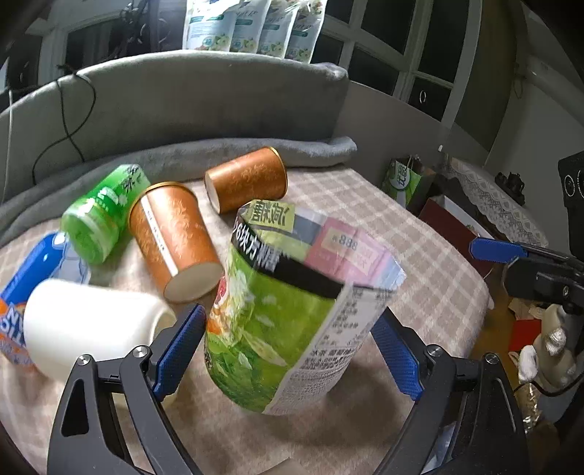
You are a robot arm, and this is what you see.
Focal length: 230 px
> Could you tell me how far apart the surface at (318, 118) and the surface at (258, 164) really are (m)? Format: JSON
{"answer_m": 0.247}
> How distant is the green printed cup near (292, 313) from the surface at (363, 188) (m)? Format: JSON
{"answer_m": 0.361}
> What's the straight distance from the surface at (406, 134) over to the checked bed cover near (419, 255) (m)? Format: JSON
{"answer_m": 0.513}
> Estimate how far from the lens the surface at (318, 118) is. (Unit: m) Format: JSON
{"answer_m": 0.400}
> How much distance separates the camera from the checked bed cover near (419, 255) (m)? Format: JSON
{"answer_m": 0.266}
> distance camera the green printed cup near (292, 313)
(Unit: m) Format: JSON
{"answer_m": 0.067}
> So how far is the surface at (334, 310) from the surface at (276, 389) (m)? Format: JSON
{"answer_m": 0.044}
